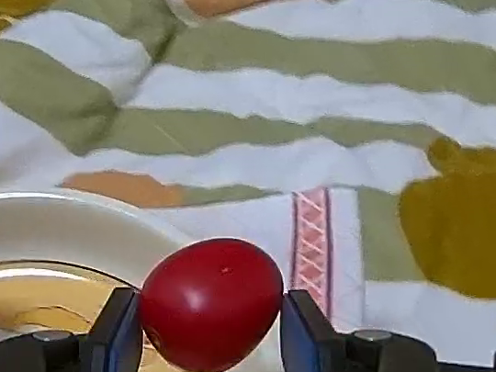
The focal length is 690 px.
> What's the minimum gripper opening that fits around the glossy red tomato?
3.1 cm
